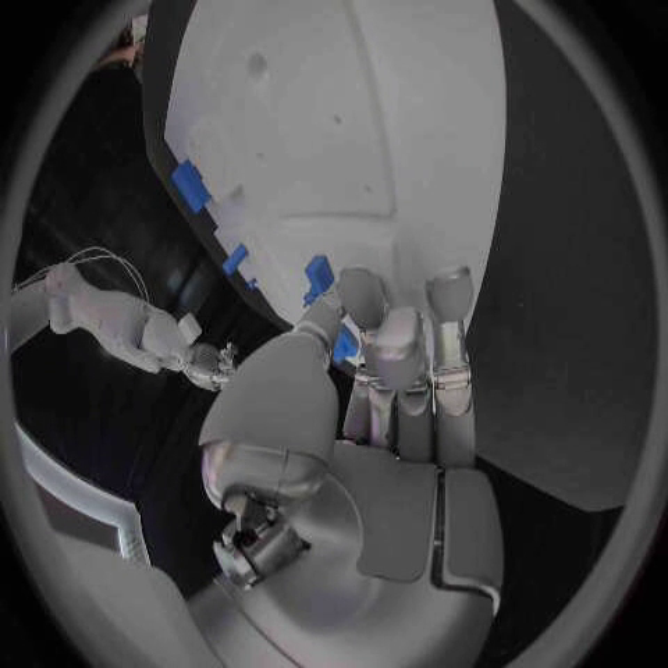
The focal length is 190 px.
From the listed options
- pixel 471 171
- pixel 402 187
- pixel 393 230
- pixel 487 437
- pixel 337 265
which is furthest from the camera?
pixel 487 437

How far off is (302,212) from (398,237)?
0.07 m

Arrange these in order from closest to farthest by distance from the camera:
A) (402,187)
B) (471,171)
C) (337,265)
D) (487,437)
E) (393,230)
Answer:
1. (471,171)
2. (402,187)
3. (393,230)
4. (337,265)
5. (487,437)

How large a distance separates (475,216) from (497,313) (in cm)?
5.4

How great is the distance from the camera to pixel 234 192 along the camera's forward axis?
16.8cm

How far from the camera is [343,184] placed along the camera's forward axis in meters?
0.09

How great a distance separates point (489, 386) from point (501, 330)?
0.204ft

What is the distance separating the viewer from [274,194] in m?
0.13

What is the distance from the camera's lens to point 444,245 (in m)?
0.08

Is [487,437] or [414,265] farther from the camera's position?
[487,437]

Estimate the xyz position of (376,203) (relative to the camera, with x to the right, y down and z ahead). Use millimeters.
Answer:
(20, -51, 84)

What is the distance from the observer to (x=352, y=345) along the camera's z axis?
224mm

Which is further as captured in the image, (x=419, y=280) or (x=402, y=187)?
(x=419, y=280)

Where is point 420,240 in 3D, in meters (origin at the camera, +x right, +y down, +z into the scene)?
(0.044, -0.039, 0.089)

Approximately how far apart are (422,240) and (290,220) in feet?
0.36

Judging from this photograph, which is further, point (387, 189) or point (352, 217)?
point (352, 217)

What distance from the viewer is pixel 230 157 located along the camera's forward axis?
129 mm

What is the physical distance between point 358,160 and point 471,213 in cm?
5.4

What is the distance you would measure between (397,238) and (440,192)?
1.37 inches

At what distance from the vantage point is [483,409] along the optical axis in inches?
6.17

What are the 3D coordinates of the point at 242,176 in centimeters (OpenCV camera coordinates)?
(-8.8, -11.8, 14.0)

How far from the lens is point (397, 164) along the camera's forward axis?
0.07 meters

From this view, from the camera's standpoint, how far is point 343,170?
8.1 cm
